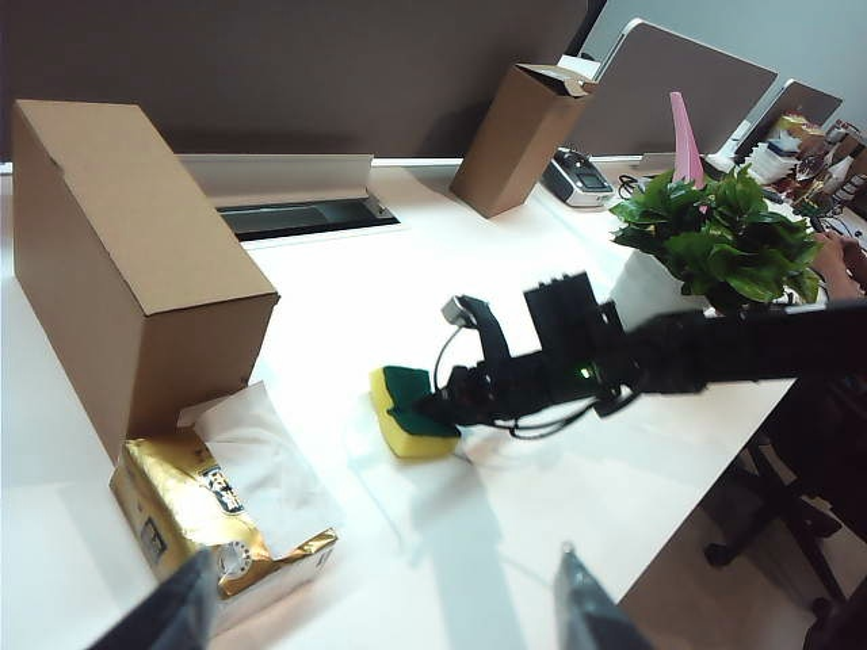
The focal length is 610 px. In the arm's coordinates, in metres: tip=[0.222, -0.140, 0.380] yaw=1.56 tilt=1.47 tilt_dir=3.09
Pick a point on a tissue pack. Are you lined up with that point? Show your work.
Tissue pack: pixel (224, 520)
Going straight down, the gripper lands: below the image
Gap right in the image ≈ -0.038 m
Gap up in the image ≈ 0.204 m
Image right, in the arm's axes = (cos(yaw), sin(yaw)) = (cos(1.56), sin(1.56)) = (0.011, 1.000)
Image up, in the arm's axes = (-sin(yaw), cos(yaw)) = (-1.000, 0.011)
Move = gap right × image right + gap up × image up = -0.038 × (0.011, 1.000) + 0.204 × (-1.000, 0.011) = (-0.204, -0.036) m
New position = tip + move = (0.222, -0.140) + (-0.204, -0.036) = (0.018, -0.176) m
Length of the move = √((-0.204)² + (-0.036)²) = 0.207 m
Lined up (within 0.02 m)? 0.207 ≥ 0.02, so no
